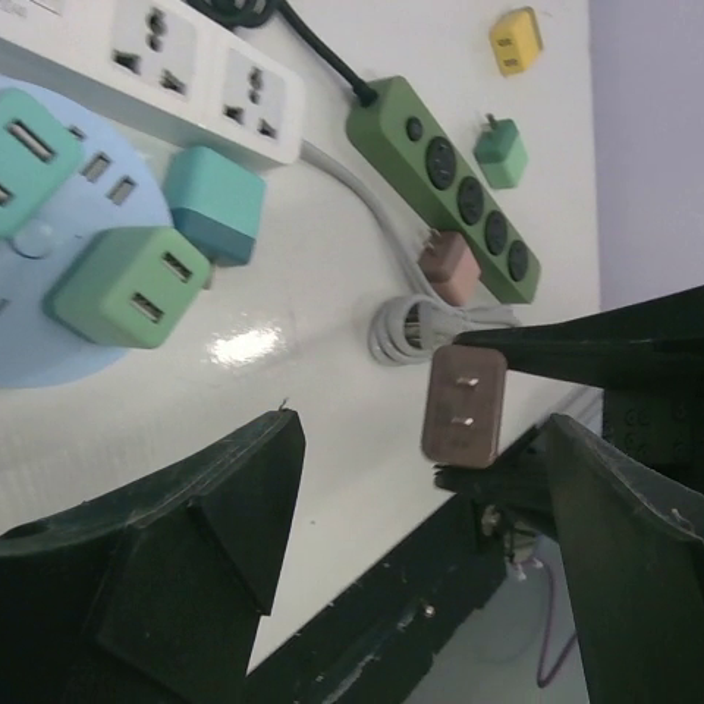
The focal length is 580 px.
Q: Would the gripper have to move left or right to meet the green USB charger plug at column 131, row 286? Return JSON.
A: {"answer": "left"}
Q: Tell me if the green power strip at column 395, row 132 is further right than the fingers. Return JSON.
A: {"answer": false}
Q: Teleop check — nudging the hand 10 cm forward, would it still be short of the teal charger at column 216, row 197? Return JSON.
A: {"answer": true}
Q: Is 80 cm more than the distance from the fingertips to the yellow plug at column 515, row 37? Return JSON.
A: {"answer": true}
Q: how far is the green USB charger plug at column 131, row 286 in front of gripper along the direction its pointing
(in cm) Return JSON.
A: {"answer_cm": 5.2}
Q: fingertips to the green power strip, forward component along the gripper's pointing direction only? (in cm) Return JSON.
A: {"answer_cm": 25.2}
Q: Would lining up on the teal charger at column 216, row 197 mean heading right? Return JSON.
A: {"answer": false}
